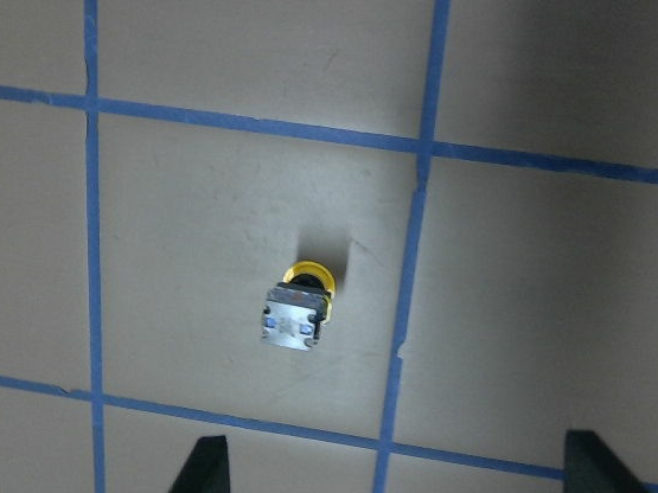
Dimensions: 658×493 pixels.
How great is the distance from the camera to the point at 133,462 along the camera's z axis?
48.2 centimetres

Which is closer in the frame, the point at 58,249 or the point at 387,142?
the point at 387,142

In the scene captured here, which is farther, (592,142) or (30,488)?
(30,488)

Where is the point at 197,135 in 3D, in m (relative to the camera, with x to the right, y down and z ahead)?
(-0.094, -0.080, 0.399)

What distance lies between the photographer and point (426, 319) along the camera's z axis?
0.410 metres

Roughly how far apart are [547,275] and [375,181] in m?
0.140

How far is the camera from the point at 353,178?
15.38 inches

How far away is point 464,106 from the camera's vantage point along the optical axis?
0.367m

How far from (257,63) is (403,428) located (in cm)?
29.8

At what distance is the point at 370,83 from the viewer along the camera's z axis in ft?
1.221

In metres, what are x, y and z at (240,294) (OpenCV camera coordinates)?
(-0.068, 0.037, 0.427)

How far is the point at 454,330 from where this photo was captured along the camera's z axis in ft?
1.343

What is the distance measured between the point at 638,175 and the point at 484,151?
10.4cm

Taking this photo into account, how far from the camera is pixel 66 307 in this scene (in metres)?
0.451

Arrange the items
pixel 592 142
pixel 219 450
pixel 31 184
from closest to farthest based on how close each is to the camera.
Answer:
1. pixel 219 450
2. pixel 592 142
3. pixel 31 184

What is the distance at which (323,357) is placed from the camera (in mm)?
431

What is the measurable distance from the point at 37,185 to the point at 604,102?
0.411 metres

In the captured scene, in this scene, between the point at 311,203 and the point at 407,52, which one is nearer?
the point at 407,52

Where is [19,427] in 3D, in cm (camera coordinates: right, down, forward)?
(-27.0, 15.8, 48.9)

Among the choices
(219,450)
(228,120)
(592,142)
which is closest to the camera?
(219,450)

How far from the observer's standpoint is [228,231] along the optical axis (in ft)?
1.360

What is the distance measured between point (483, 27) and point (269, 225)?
19.9 centimetres

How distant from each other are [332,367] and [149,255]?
0.166m
